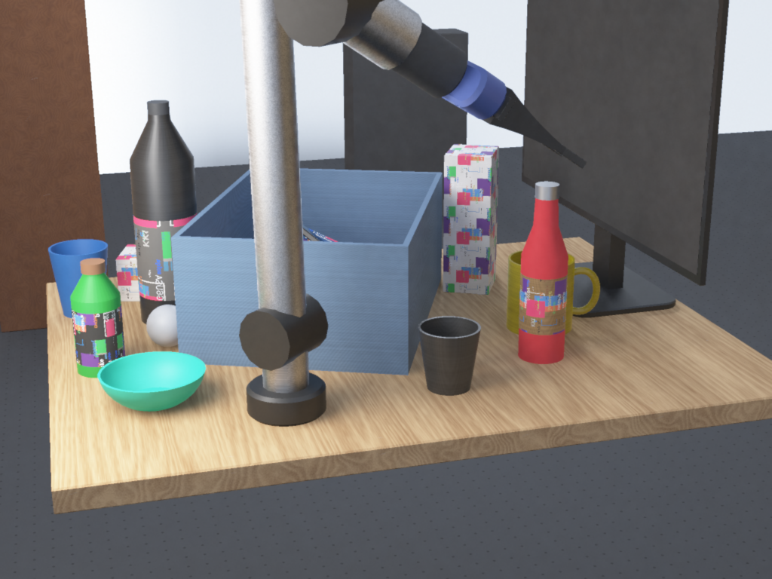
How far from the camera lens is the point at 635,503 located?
280.1 cm

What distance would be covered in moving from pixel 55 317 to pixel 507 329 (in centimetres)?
64.9

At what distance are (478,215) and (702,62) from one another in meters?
0.432

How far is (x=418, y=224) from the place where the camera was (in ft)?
5.107

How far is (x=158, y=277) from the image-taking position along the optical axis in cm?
165.6

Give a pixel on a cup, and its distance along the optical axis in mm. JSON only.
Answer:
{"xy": [448, 353], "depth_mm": 1423}

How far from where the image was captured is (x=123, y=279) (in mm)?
1776

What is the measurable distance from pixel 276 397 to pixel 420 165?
12.626 feet

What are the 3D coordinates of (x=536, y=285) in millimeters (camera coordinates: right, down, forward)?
(190, -5, 1513)

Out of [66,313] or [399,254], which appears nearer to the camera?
[399,254]

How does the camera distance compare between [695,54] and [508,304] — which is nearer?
[695,54]

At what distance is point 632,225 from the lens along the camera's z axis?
5.501 ft

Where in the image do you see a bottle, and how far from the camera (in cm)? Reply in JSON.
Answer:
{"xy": [160, 203], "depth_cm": 162.2}

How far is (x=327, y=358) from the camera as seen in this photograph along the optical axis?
59.86 inches

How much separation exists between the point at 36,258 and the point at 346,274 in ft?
8.568

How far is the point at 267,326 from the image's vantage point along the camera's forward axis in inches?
52.67

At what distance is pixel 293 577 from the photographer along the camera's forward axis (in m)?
2.513

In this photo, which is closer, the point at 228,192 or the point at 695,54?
the point at 695,54

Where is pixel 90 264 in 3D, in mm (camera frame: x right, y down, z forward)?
(-366, -31, 1480)
